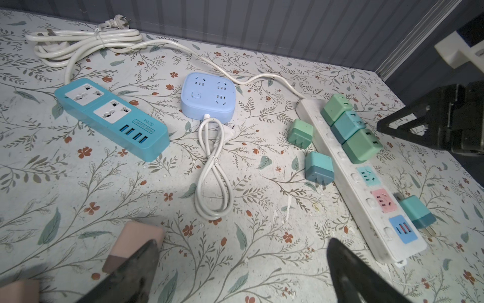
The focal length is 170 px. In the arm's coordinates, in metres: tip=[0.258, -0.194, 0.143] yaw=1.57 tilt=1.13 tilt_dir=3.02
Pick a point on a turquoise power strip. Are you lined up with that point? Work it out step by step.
Turquoise power strip: pixel (123, 123)
Going straight down, the gripper lands at: (214, 270)
Error right in the image ≈ -0.144 m
Error up in the image ≈ 0.157 m
Image right, in the arm's axes = (cos(yaw), sin(yaw)) = (cos(1.57), sin(1.57)) = (0.001, 1.000)
Image up, in the arm's axes = (-sin(yaw), cos(yaw)) = (-1.000, 0.001)
Move = error right * image right + error up * image up = -0.144 * (0.001, 1.000) + 0.157 * (-1.000, 0.001) = (-0.157, -0.144) m
Target = tip + move = (0.258, -0.194) + (-0.157, -0.144) = (0.101, -0.338) m
Distance to move = sqrt((-0.157)^2 + (-0.144)^2) = 0.213 m
Lined up (within 0.02 m)? 0.213 >= 0.02, so no
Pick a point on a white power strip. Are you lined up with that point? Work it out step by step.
White power strip: pixel (360, 191)
Going straight down, the gripper lands at: (214, 270)
Error right in the image ≈ 0.223 m
Error up in the image ≈ 0.099 m
Image right, in the arm's axes = (cos(yaw), sin(yaw)) = (cos(1.57), sin(1.57)) = (0.001, 1.000)
Image up, in the arm's axes = (-sin(yaw), cos(yaw)) = (-1.000, 0.001)
Move = error right * image right + error up * image up = 0.223 * (0.001, 1.000) + 0.099 * (-1.000, 0.001) = (-0.099, 0.223) m
Target = tip + move = (0.258, -0.194) + (-0.099, 0.223) = (0.159, 0.029) m
Distance to move = sqrt((-0.099)^2 + 0.223^2) = 0.244 m
Lined up (within 0.02 m)? 0.244 >= 0.02, so no
